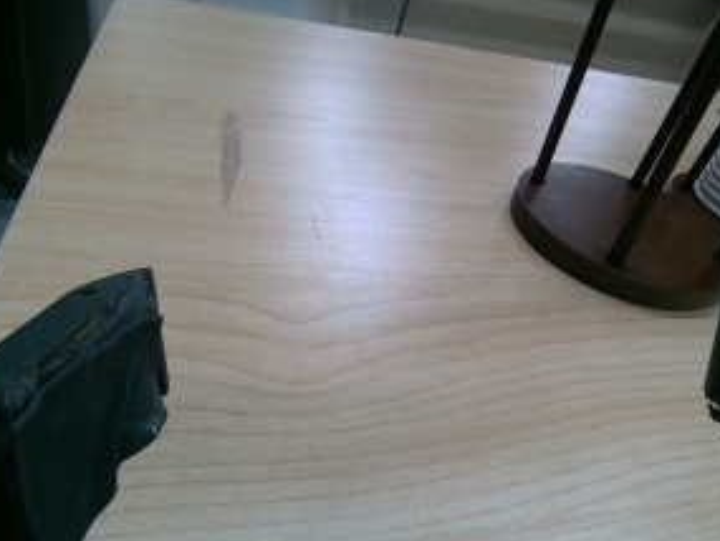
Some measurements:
**Question:** Depth-wise, which is further back, the spot at pixel x=504, y=365 or the spot at pixel x=319, y=147? Return JSON.
**Answer:** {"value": "spot at pixel x=319, y=147"}

**Question:** Am I right that the spot at pixel x=256, y=130 is closer to the camera than the spot at pixel x=180, y=312, or not? Return JSON.
**Answer:** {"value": false}

**Question:** What's the length of the vector from the spot at pixel x=504, y=365 to the spot at pixel x=610, y=446? (in centimeters) Return JSON.
**Answer:** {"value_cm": 3.9}

**Question:** Between the spot at pixel x=456, y=246 and the spot at pixel x=256, y=130, how far is it? (in centimeters) Return JSON.
**Answer:** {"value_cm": 12.0}

